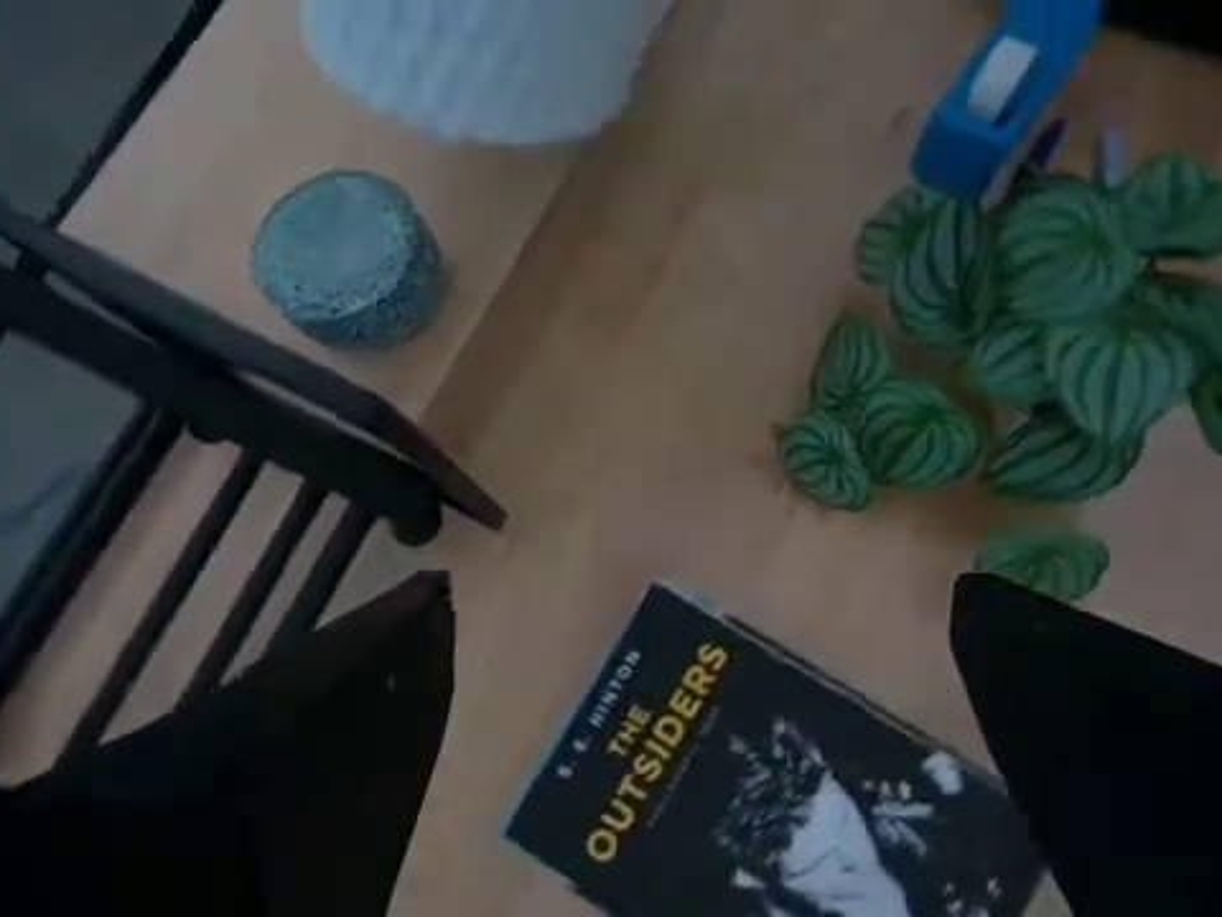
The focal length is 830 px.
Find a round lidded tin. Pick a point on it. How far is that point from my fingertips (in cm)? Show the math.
Where the fingertips would meet: pixel (703, 611), depth: about 11.0 cm
Round lidded tin: pixel (350, 255), depth: about 28.8 cm
Forward = object depth - fingertip depth = 28.8 - 11.0 = 17.8 cm
Right of the fingertips: about -10.7 cm
Down from the fingertips: about -9.3 cm
Straight-line distance = sqrt(forward^2 + right^2 + down^2) = sqrt(17.8^2 + (-10.7)^2 + (-9.3)^2) = 22.8 cm
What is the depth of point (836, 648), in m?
0.418
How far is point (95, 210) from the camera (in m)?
0.357
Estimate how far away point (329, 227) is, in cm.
29.0
